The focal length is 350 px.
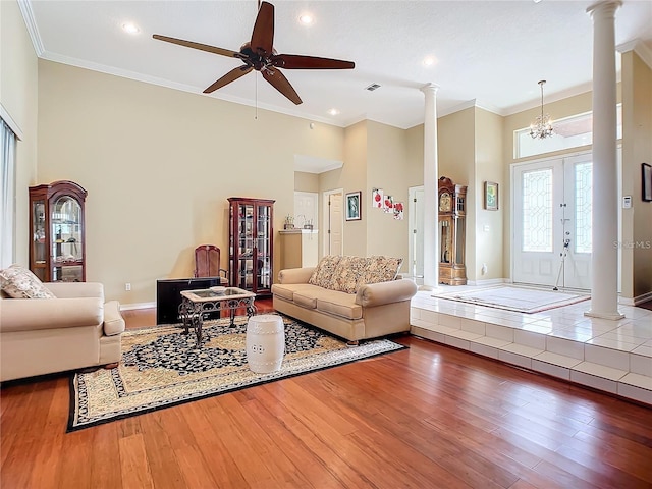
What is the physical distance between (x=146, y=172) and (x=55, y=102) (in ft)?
4.58

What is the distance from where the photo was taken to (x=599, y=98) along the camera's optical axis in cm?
376

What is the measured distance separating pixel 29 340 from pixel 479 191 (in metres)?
6.66

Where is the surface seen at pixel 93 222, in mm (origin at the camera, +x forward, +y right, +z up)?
(5051, -3378, 318)

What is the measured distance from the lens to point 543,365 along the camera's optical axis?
9.46 ft

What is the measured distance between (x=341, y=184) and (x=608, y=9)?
5.07m

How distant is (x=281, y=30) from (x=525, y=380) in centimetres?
450

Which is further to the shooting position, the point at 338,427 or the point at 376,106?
the point at 376,106

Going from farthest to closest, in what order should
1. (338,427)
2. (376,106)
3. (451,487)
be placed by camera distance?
(376,106), (338,427), (451,487)

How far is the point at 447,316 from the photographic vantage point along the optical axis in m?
4.04

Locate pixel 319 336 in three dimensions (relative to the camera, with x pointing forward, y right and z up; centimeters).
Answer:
(387, -7, -102)

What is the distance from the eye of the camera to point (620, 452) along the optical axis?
5.95 ft

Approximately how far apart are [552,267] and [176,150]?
679 centimetres

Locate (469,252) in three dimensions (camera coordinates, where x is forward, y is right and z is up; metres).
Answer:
(6.57, 2.70, -0.14)

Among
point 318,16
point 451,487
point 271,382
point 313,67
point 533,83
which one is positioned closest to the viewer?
point 451,487

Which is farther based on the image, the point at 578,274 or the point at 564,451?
the point at 578,274

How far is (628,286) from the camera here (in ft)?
14.9

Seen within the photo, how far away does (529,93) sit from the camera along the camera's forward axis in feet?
19.9

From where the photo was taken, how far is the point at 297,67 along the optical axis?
10.8 ft

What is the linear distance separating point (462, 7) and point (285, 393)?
4303 millimetres

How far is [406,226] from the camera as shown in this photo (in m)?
7.82

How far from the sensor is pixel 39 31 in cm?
424

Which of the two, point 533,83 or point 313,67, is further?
point 533,83
